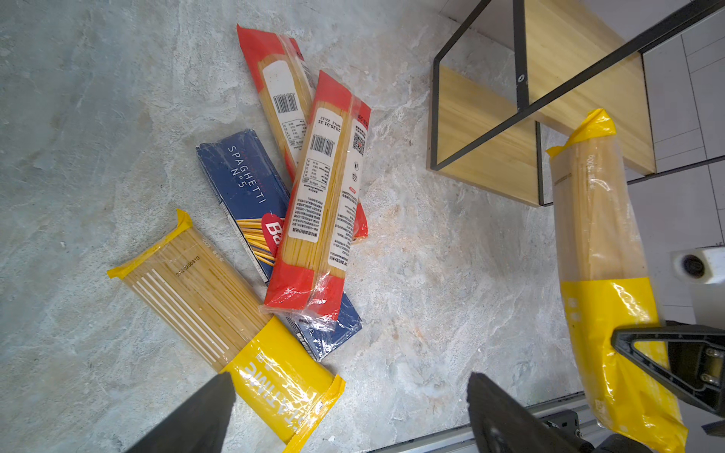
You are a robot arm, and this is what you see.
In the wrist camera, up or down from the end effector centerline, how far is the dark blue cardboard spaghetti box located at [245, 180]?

Up: 0.011 m

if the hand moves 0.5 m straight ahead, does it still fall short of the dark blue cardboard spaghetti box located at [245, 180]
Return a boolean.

False

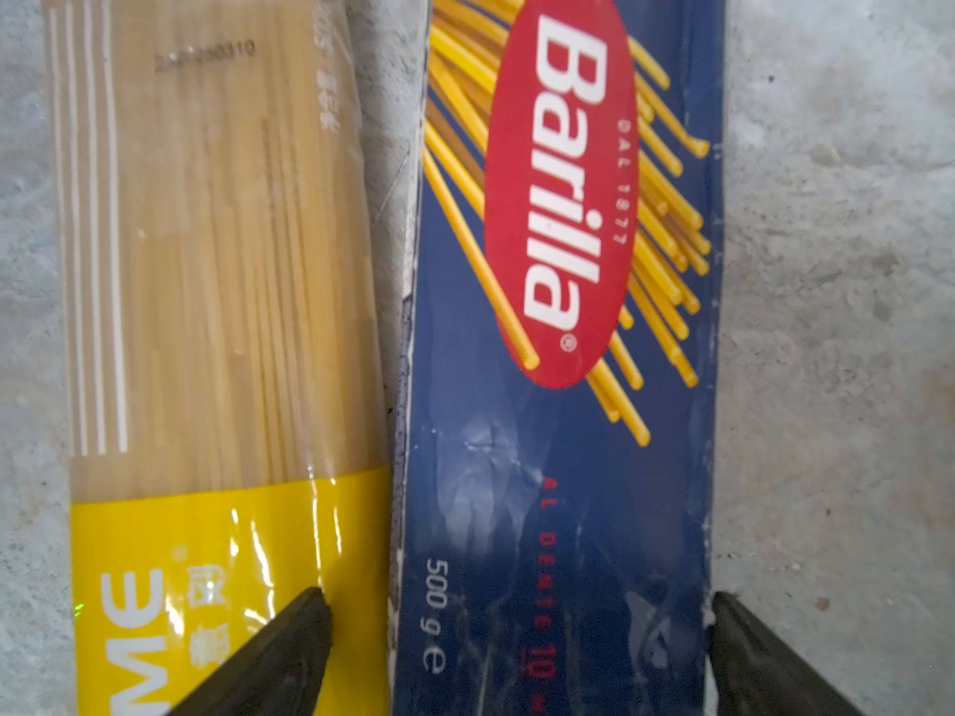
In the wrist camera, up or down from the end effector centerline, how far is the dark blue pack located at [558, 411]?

Up: 0.042 m

